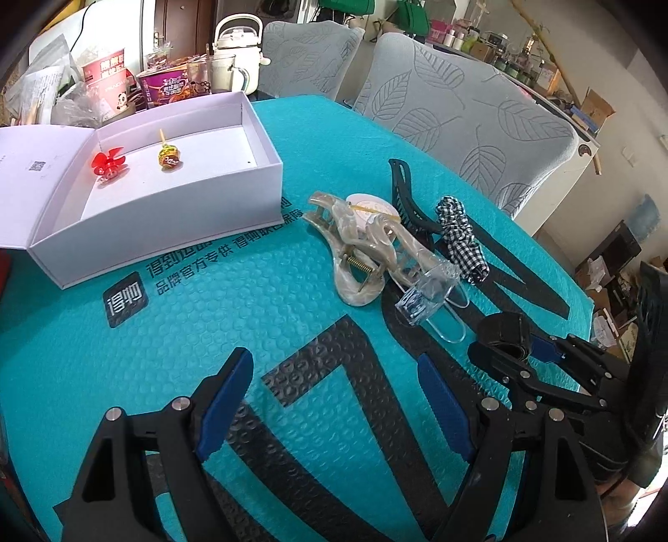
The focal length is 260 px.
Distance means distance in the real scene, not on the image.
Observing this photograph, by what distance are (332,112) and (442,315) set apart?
355mm

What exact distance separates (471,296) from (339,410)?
0.148 metres

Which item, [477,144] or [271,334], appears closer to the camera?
[271,334]

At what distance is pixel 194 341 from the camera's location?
142 millimetres

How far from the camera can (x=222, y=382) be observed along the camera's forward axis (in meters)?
0.085

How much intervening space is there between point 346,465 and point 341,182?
249 mm

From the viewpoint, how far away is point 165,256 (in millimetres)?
171

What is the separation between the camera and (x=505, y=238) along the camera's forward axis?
0.252 m

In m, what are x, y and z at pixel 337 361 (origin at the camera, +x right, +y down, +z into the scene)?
(0.003, 0.049, 0.153)

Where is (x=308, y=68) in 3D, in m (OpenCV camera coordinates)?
(-0.070, -0.623, 0.550)

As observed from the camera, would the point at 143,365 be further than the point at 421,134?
No

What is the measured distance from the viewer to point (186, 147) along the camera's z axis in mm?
253

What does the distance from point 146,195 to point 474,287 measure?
0.888ft

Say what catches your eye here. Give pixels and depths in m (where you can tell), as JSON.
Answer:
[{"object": "yellow-wrapped lollipop", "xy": [168, 158], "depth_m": 0.213}, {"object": "red plastic propeller", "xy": [106, 165]}, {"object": "open white cardboard box", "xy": [166, 233], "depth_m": 0.160}, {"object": "teal bubble-wrap mailer", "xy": [292, 138], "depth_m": 0.294}]

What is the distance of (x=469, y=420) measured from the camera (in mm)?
65

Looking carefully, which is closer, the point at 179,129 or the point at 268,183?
the point at 268,183

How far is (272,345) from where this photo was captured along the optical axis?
15.1 cm

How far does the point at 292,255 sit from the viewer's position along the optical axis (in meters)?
0.191
